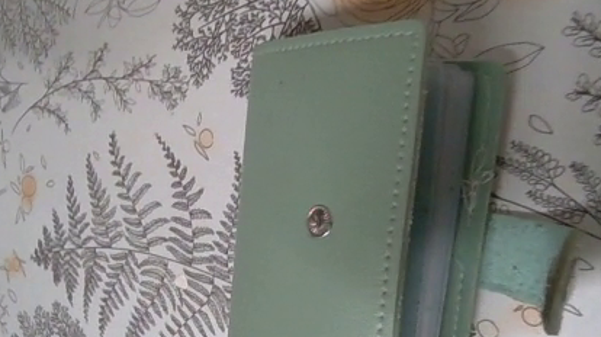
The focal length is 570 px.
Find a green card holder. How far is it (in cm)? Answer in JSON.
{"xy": [347, 116], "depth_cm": 14.7}
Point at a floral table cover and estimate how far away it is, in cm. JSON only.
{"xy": [28, 211], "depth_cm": 29.2}
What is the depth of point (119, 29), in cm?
24.9
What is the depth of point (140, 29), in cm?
24.0
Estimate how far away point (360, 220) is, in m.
0.14
